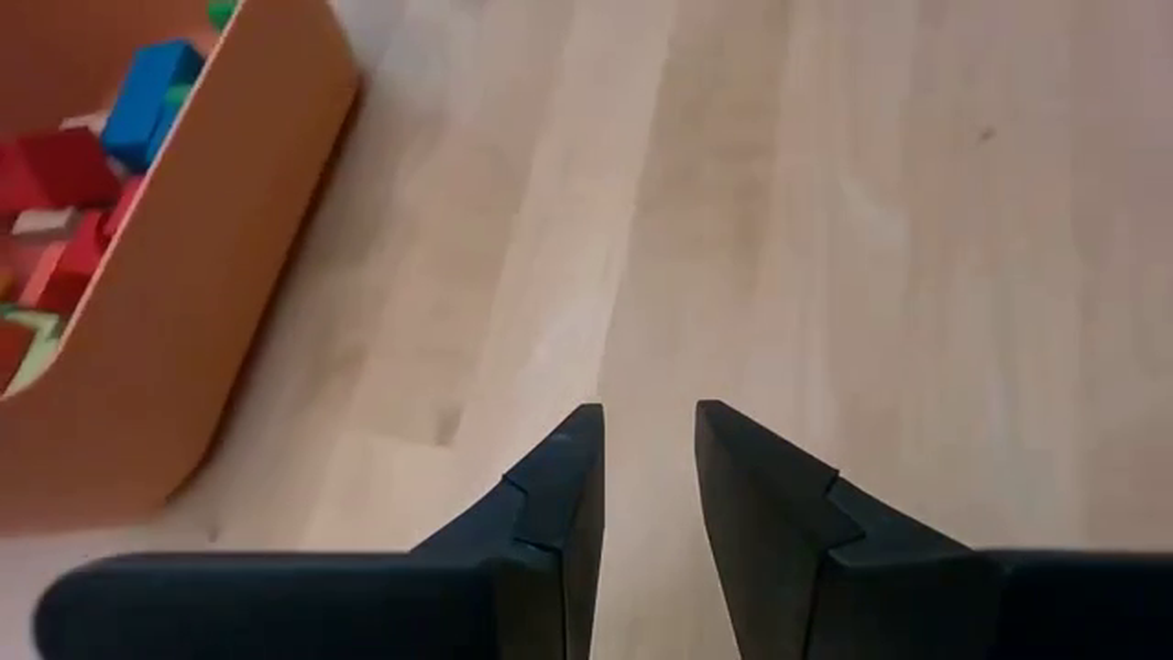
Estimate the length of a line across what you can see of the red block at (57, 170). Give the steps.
Real size ≈ 3.1 cm
Endpoints: (54, 133), (61, 206)
Size in the image = √((61 − 54)² + (206 − 133)²) = 73 px
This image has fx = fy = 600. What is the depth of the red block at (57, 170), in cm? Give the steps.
Distance from the camera = focal length × real size ÷ size in the image = 600 × 3.1 ÷ 73 = 25.5 cm
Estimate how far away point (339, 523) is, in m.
0.207
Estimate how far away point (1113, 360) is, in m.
0.166
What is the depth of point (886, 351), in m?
0.182
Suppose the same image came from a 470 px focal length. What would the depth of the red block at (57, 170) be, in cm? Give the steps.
Distance from the camera = focal length × real size ÷ size in the image = 470 × 3.1 ÷ 73 = 20.0 cm
